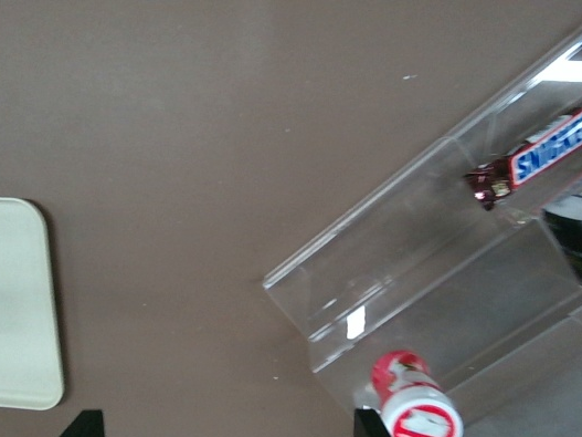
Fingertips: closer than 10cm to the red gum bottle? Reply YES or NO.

NO

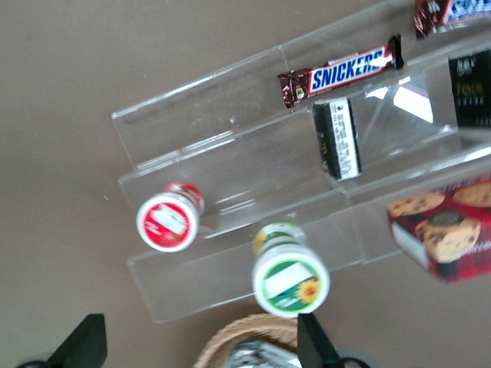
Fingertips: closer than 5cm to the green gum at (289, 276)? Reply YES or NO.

NO

